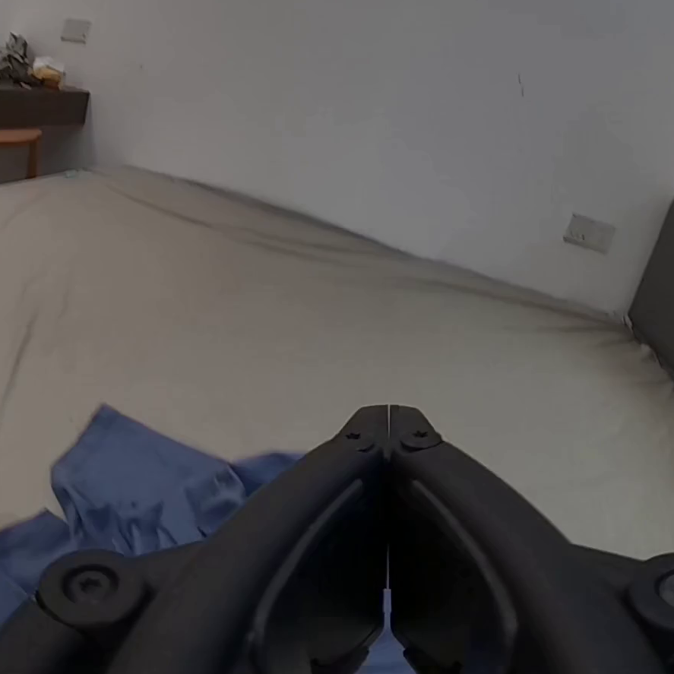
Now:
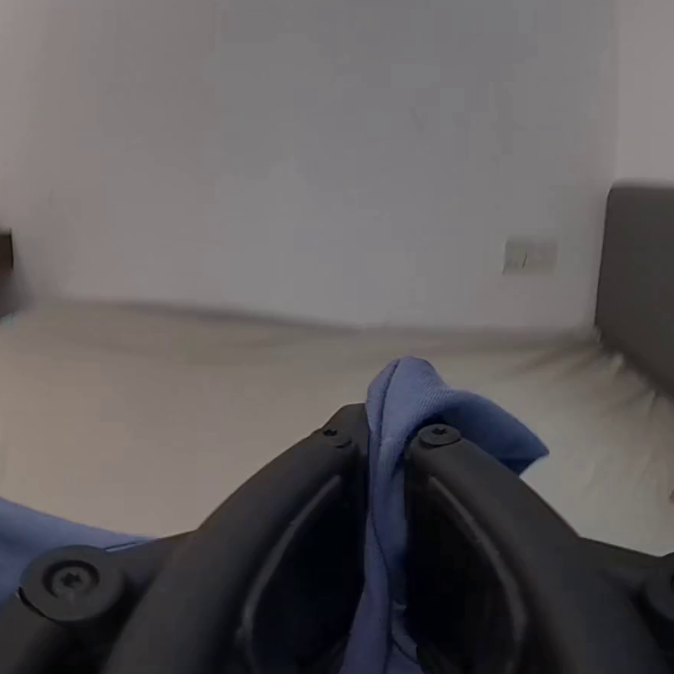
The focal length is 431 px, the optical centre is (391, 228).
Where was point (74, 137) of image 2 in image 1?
[179, 15]
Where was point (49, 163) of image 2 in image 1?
[146, 34]
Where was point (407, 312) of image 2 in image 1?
[464, 255]
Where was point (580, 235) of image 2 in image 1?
[636, 228]
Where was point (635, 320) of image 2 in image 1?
[670, 316]
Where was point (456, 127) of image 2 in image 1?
[553, 96]
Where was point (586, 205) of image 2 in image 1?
[650, 204]
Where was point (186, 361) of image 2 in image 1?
[254, 246]
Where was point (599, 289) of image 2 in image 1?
[641, 281]
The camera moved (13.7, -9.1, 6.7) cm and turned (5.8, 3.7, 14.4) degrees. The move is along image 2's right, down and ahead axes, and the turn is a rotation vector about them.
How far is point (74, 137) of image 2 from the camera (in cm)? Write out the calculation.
In image 1: (179, 15)
Lens distortion: too large to triangulate
Depth ≈ 129.3 cm
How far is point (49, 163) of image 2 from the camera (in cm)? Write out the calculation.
In image 1: (146, 34)
Lens distortion: too large to triangulate
Depth ≈ 130.2 cm
